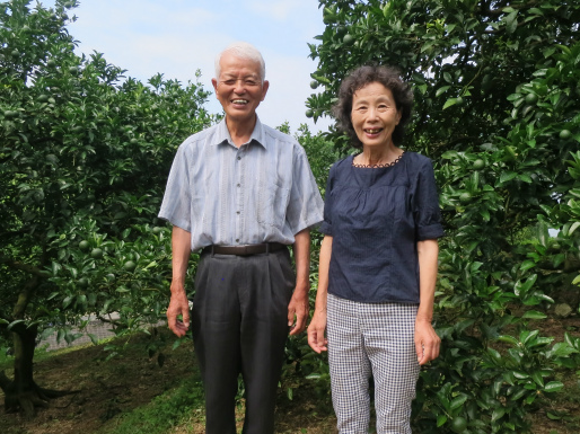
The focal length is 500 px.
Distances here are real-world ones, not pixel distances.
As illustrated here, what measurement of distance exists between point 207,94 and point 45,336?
10.2 ft

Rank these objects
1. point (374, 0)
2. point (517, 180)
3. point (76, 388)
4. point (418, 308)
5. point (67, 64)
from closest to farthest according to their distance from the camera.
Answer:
point (418, 308), point (517, 180), point (374, 0), point (67, 64), point (76, 388)

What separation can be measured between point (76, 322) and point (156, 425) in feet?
4.18

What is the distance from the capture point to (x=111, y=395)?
5160 millimetres

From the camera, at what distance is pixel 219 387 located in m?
2.29

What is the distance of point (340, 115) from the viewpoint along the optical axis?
2216 mm

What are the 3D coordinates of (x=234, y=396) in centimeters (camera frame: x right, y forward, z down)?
(-26, 235, 83)

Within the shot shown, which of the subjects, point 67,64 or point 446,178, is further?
point 67,64

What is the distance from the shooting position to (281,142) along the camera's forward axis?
236 cm

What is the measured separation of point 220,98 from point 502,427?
199cm

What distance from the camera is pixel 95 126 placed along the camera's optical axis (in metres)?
3.67

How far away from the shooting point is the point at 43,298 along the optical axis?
4.70 m

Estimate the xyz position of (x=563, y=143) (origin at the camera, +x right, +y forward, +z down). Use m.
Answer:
(1.27, 2.28, -0.34)

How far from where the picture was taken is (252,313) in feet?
7.31

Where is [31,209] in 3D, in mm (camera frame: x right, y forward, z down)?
(-1938, 3878, -59)

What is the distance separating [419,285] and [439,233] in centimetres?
22

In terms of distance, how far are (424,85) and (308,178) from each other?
1004 mm

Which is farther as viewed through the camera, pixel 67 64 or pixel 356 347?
pixel 67 64

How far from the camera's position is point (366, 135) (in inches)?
77.6

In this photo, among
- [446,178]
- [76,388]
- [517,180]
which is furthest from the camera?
[76,388]

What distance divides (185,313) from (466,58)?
2.22 meters

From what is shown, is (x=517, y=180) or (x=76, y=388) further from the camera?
(x=76, y=388)

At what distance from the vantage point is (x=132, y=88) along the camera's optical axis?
206 inches
